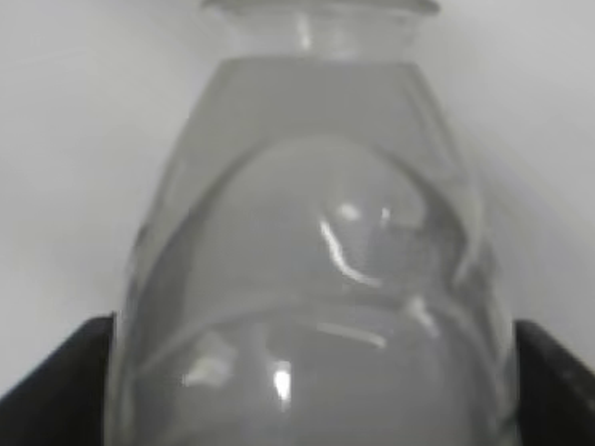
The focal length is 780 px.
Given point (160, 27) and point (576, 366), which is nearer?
point (576, 366)

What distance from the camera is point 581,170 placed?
226mm

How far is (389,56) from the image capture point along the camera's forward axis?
8.69 inches

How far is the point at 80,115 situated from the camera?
0.22m

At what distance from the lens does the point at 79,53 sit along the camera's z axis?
0.725 ft

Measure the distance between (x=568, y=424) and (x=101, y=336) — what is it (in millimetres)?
62

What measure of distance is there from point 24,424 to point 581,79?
187 mm

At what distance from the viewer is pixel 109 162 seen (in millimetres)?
222

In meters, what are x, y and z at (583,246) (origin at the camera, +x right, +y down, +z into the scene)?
(0.081, 0.007, 0.226)

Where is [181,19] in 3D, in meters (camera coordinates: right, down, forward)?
(-0.033, -0.058, 0.221)

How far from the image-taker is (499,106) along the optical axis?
22.4 cm

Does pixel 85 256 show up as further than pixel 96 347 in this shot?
Yes

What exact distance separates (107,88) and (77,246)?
4.6 cm

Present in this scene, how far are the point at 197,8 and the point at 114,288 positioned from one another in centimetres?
8.3

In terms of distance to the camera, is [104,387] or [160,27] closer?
[104,387]

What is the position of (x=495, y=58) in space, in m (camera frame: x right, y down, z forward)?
(0.057, -0.047, 0.224)

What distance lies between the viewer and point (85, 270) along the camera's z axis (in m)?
0.22

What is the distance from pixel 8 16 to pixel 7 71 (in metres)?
0.01

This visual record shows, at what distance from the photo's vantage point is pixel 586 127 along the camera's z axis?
225mm

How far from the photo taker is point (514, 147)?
225mm

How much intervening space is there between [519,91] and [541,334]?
126mm
